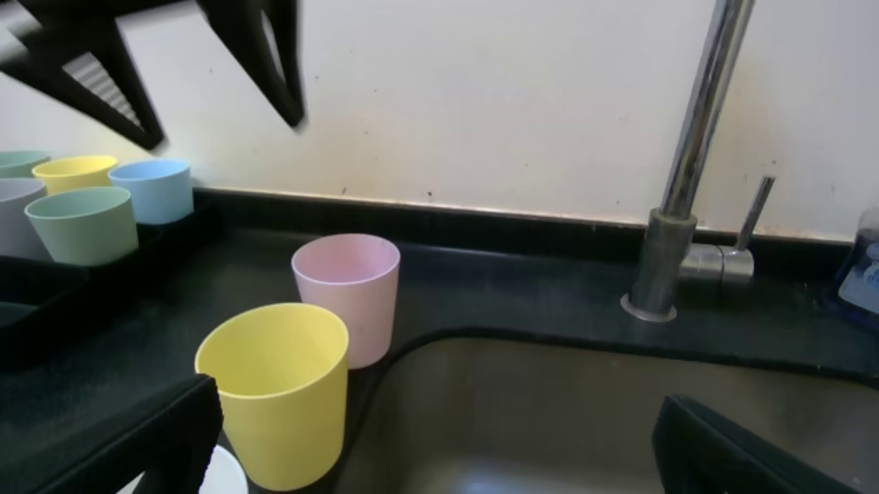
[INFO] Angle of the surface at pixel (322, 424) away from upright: 5°
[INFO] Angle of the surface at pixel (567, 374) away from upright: 73°
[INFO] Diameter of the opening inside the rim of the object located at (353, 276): 6.3 cm
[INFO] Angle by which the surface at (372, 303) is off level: 83°
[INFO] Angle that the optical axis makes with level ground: 28°
